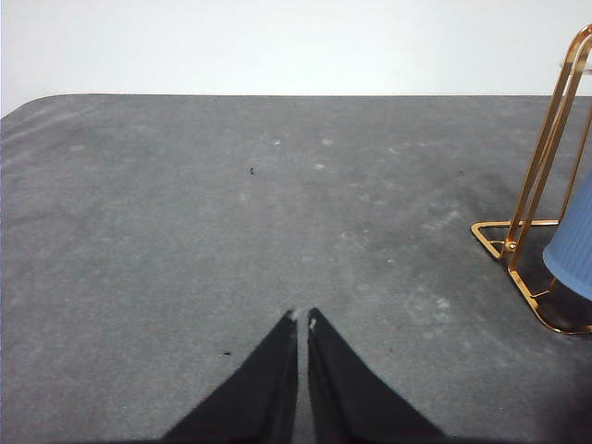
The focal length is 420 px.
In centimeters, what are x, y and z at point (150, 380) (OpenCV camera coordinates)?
(-8.7, 9.0, 24.1)

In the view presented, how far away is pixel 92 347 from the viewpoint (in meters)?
0.260

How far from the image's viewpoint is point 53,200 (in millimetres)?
405

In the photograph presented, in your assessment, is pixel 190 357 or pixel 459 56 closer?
pixel 190 357

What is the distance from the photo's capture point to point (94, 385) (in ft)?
0.780

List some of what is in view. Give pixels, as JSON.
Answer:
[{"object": "gold wire cupboard", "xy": [541, 167]}]

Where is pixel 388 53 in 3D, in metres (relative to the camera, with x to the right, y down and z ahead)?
(0.135, -0.268, 0.668)

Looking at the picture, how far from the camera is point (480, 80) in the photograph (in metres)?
0.700

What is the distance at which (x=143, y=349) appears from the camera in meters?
0.259

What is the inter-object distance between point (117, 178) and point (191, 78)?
28.9cm

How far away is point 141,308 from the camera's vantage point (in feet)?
0.944

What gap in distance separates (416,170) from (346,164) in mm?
80

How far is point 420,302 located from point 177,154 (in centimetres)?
33.7

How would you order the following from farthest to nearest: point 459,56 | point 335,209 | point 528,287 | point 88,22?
point 459,56, point 88,22, point 335,209, point 528,287

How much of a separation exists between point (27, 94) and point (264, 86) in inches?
14.72

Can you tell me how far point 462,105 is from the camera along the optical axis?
673mm

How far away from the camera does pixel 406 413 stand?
0.072m

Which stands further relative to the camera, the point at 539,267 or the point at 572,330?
the point at 539,267
